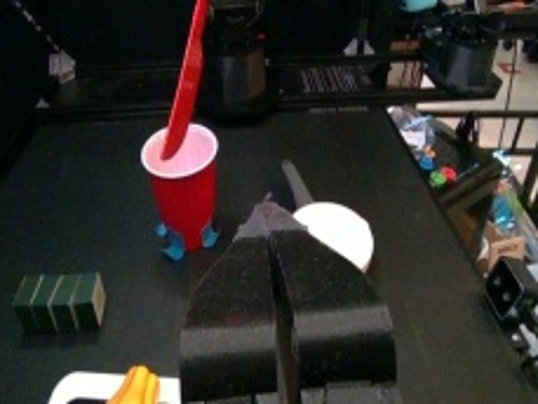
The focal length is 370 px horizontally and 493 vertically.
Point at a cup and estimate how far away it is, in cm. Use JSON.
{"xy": [184, 186], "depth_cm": 43.7}
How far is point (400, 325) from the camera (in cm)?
7.2
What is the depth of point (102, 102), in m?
0.738
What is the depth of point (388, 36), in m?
0.848
